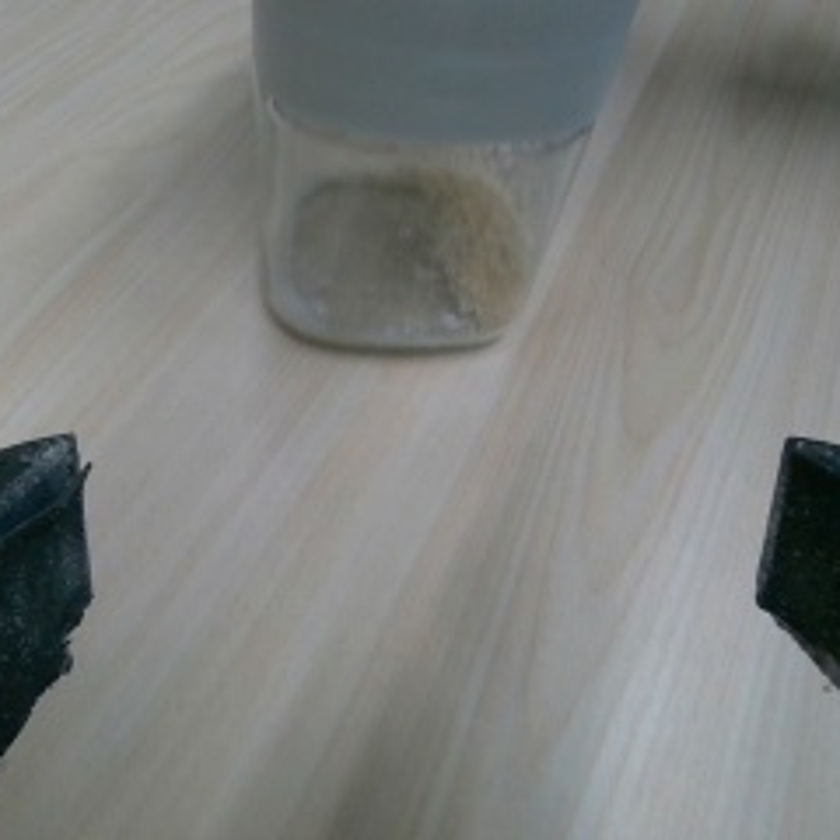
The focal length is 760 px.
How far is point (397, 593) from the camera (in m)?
0.17
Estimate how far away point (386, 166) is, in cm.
15.3
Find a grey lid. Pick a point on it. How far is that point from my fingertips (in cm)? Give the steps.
Where the fingertips would meet: pixel (422, 470), depth ≈ 11.4 cm
Grey lid: pixel (390, 68), depth ≈ 13.4 cm
Ahead = object depth - fingertip depth = 13.4 - 11.4 = 2.0 cm
Right of the fingertips ≈ -0.4 cm
Down from the fingertips ≈ -7.0 cm
Distance = √(ahead² + right² + down²) = √(2.0² + (-0.4)² + (-7.0)²) = 7.3 cm
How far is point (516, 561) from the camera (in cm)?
17.2
